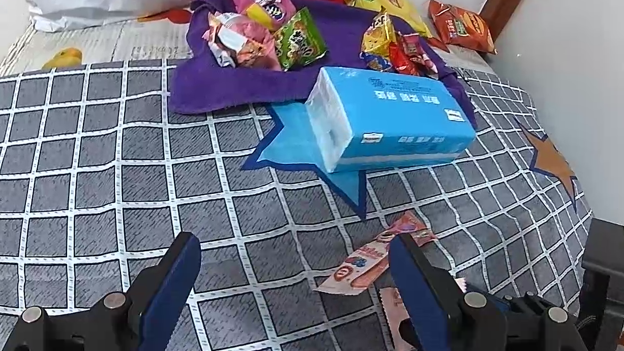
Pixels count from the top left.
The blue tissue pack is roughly 9.2 cm across.
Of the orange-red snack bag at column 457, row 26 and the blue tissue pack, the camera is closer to the blue tissue pack.
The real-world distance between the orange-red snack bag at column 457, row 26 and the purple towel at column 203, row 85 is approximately 57.3 cm.
